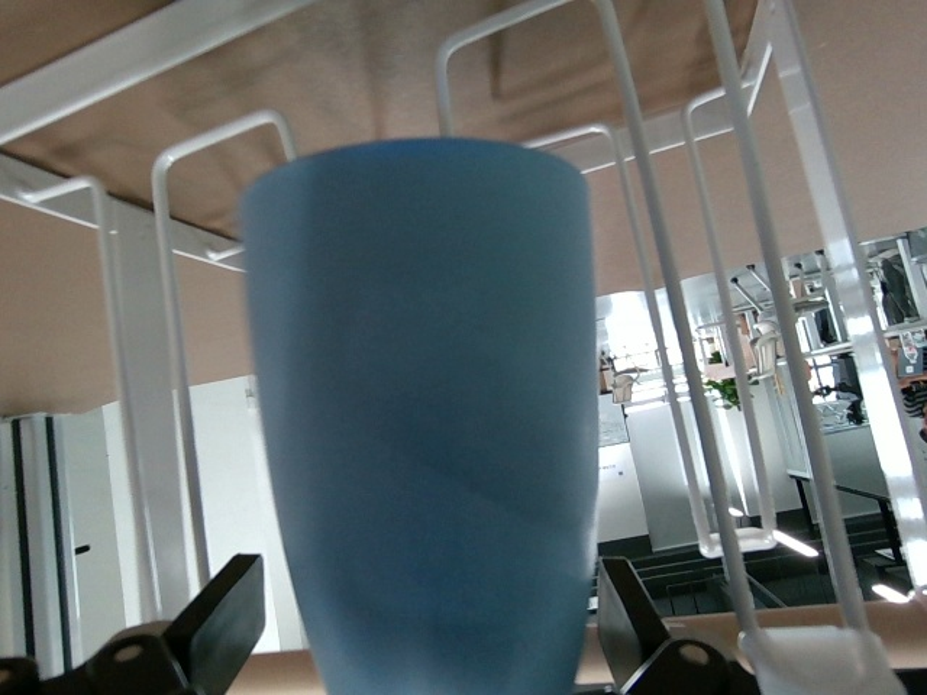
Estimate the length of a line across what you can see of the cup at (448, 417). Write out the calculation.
True size ≈ 6.9 cm
Edges: (263, 422), (597, 414)
Size in the image = sqrt((597 - 263)^2 + (422 - 414)^2) = 334 px
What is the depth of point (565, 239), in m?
0.109
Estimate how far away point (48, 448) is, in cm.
59.5
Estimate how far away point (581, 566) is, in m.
0.118
